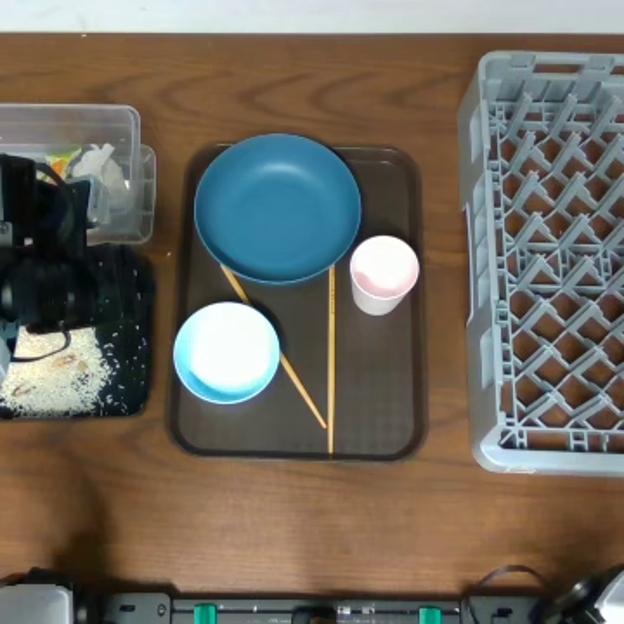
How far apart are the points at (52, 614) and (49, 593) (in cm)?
3.4
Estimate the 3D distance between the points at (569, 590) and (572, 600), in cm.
1.0
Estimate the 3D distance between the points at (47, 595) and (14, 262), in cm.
30.7
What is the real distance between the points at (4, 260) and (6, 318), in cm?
3.7
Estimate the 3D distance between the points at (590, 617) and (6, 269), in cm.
55.4
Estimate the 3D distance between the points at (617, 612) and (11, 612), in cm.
48.4
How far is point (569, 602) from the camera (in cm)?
71.3
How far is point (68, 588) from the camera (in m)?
0.69
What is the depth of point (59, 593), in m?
0.68
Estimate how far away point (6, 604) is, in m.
0.64
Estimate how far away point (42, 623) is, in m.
0.63
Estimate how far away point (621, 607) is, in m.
0.64
